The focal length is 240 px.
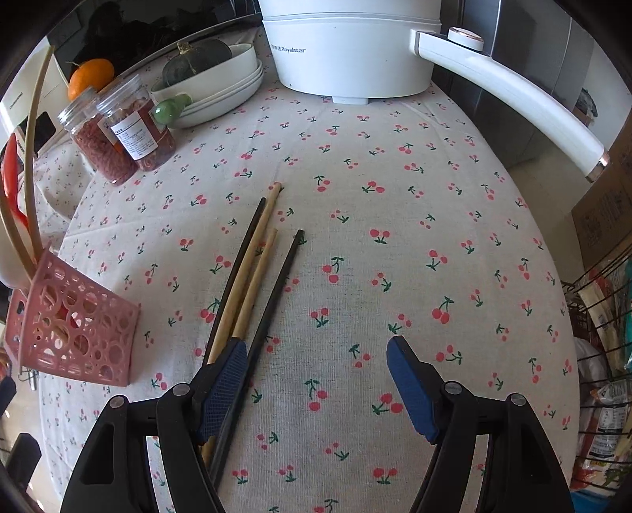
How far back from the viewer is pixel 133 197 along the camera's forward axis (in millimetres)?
209

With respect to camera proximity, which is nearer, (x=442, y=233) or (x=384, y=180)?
(x=442, y=233)

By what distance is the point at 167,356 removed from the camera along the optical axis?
0.139m

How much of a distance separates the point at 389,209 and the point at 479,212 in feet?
0.261

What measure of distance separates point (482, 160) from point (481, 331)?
0.176 m

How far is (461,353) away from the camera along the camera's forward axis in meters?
0.123

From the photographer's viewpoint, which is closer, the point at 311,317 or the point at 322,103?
the point at 311,317

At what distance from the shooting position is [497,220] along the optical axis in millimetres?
157

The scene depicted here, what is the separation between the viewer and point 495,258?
0.474 feet

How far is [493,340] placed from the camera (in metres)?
0.122

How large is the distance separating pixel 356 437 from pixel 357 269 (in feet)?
0.334

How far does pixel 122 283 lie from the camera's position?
0.167m

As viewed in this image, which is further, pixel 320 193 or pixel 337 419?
pixel 320 193

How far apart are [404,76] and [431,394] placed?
29.4cm

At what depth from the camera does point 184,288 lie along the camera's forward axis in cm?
15.9

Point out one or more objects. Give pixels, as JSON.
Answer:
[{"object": "white electric pot", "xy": [352, 47]}, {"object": "basket", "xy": [84, 329]}, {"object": "wire rack", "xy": [597, 339]}, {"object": "green squash", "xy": [197, 62]}]

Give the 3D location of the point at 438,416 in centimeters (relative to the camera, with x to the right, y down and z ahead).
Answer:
(4.0, 4.6, 6.3)

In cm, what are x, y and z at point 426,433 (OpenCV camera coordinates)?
(3.7, 5.3, 6.4)
